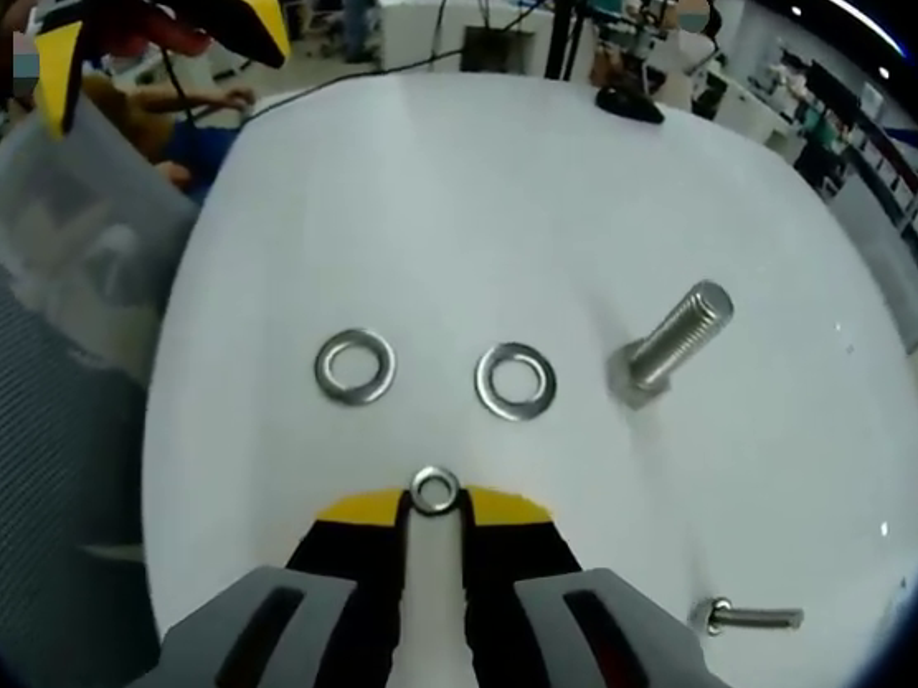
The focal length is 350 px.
how wide would u say the small washer seen at (352, 339) is
=> 0.036 m
What's the depth of the small washer seen at (352, 339) in this frame?
=> 0.156 m
Straight-line distance, the small grey steel bolt seen at (643, 367) to the small washer seen at (352, 339)?
=> 0.128 m
